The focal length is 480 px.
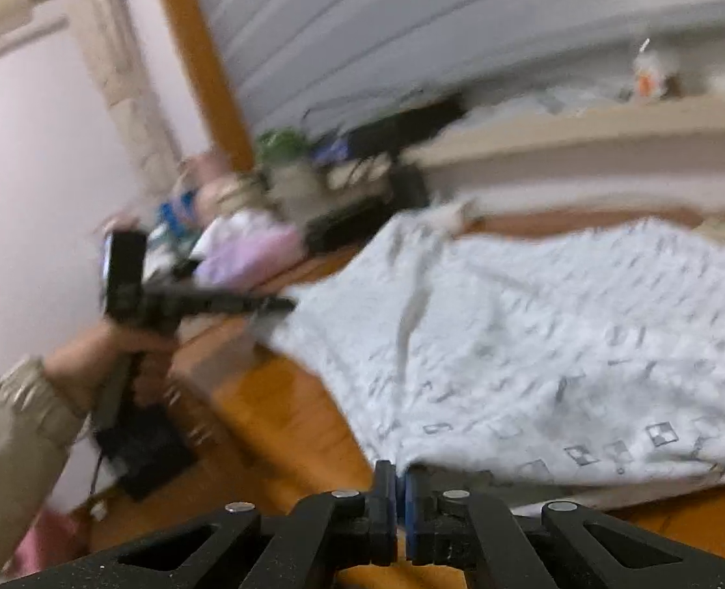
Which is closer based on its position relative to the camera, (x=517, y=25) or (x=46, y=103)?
(x=517, y=25)

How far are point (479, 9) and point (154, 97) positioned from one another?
4.168ft

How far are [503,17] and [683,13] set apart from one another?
23.8 cm

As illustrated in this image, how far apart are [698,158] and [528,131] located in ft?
0.601

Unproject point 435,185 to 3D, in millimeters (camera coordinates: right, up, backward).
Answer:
(104, 159, -685)

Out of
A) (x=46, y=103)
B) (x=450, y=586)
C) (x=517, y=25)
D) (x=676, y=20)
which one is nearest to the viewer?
(x=450, y=586)

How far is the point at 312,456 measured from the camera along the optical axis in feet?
0.892

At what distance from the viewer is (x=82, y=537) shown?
113.3 centimetres

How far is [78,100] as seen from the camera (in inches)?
58.37

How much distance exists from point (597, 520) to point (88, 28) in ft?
5.984

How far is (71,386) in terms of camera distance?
36.0 centimetres

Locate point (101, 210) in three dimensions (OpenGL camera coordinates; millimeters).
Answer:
(-955, 326, -1574)

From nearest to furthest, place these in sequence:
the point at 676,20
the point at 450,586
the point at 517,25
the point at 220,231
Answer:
the point at 450,586 < the point at 676,20 < the point at 517,25 < the point at 220,231

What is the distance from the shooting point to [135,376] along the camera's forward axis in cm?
38.9

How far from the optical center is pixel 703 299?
234mm

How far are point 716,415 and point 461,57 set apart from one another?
23.89 inches

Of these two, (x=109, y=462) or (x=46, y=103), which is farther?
(x=109, y=462)

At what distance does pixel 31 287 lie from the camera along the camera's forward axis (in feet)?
4.832

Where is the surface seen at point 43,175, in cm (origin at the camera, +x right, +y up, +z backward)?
(-116.5, 46.3, -145.8)

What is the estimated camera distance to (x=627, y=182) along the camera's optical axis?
0.453 meters

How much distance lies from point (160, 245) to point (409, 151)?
843 mm

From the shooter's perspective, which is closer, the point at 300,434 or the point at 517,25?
the point at 300,434

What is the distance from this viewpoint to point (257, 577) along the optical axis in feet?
0.196
